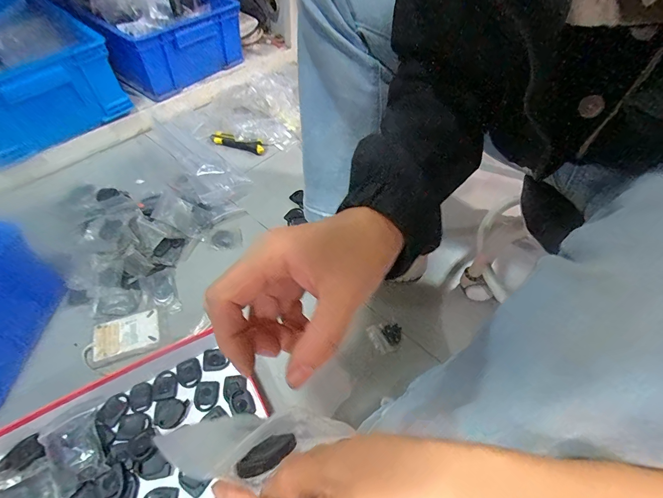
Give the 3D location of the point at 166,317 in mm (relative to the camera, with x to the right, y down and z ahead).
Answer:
(-261, 108, 542)

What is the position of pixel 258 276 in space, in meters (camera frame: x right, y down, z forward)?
(-0.035, 0.013, 0.165)

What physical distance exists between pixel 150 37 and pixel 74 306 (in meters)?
0.57

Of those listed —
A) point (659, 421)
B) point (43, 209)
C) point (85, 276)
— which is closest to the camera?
point (659, 421)

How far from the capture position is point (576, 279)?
160 millimetres

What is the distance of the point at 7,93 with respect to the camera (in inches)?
24.72

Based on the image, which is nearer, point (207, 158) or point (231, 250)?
point (231, 250)

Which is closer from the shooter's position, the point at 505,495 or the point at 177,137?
the point at 505,495

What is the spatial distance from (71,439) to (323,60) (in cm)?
54.4

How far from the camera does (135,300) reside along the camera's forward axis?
21.70 inches

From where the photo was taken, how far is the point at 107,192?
0.68 metres

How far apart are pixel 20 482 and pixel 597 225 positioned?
0.61 metres

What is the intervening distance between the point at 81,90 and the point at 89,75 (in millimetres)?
54

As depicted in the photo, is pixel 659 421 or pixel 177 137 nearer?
pixel 659 421

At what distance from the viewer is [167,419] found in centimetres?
44.7

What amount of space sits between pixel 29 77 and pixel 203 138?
12.41 inches

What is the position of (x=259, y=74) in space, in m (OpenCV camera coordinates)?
(-0.202, -0.485, 0.956)

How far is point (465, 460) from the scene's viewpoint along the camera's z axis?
0.15m

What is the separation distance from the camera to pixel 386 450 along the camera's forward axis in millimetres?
153

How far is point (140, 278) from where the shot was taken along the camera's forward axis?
0.57 metres

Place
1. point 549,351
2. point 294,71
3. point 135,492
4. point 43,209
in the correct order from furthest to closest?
point 294,71
point 43,209
point 135,492
point 549,351

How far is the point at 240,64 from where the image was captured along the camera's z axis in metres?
0.92

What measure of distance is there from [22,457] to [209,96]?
2.641ft
